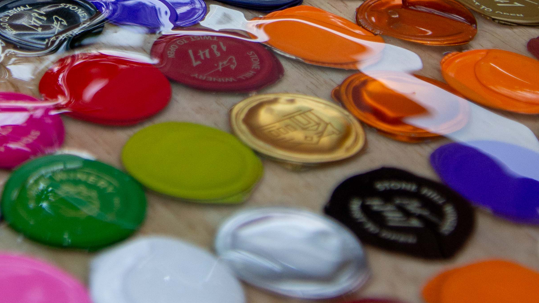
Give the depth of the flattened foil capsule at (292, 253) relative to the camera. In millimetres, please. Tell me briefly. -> Roughly 341 millimetres from the viewpoint.
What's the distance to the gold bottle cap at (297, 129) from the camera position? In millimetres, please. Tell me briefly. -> Approximately 376 millimetres.
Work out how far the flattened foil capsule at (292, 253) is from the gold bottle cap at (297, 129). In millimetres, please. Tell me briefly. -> Straight line: 40 millimetres.
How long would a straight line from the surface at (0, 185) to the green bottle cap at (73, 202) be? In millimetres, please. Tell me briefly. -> About 18 millimetres.
